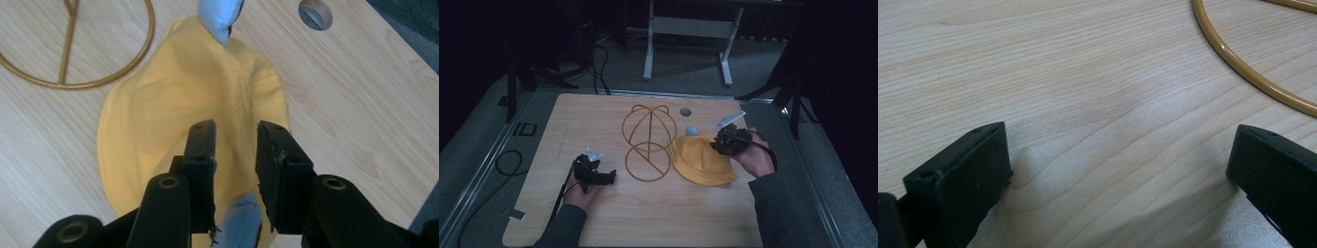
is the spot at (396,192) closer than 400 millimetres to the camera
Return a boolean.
True
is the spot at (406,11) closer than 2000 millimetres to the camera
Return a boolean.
True
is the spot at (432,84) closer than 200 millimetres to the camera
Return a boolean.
False
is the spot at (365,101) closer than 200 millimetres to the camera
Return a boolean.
False
